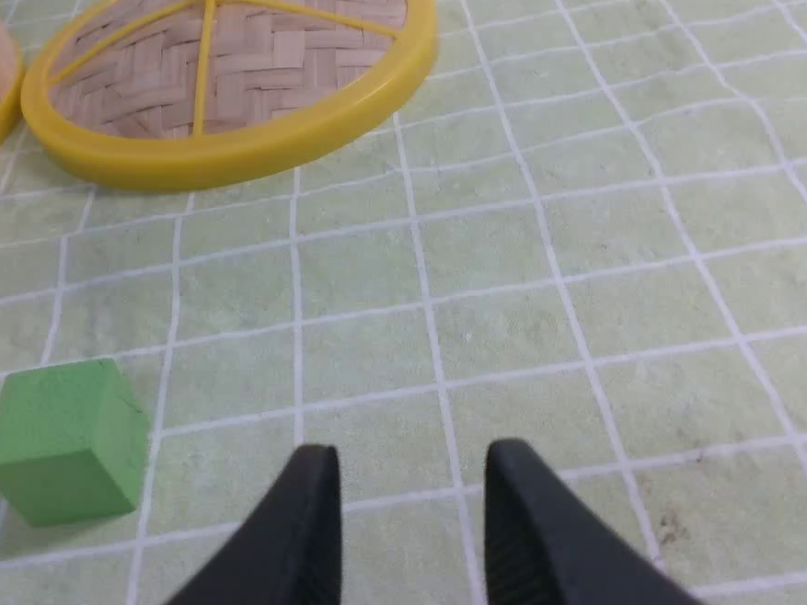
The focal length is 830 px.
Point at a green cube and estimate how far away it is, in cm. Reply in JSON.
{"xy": [62, 439], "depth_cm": 21.9}
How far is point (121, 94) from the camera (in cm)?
36.9
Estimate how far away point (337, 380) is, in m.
0.260
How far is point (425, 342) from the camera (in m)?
0.264
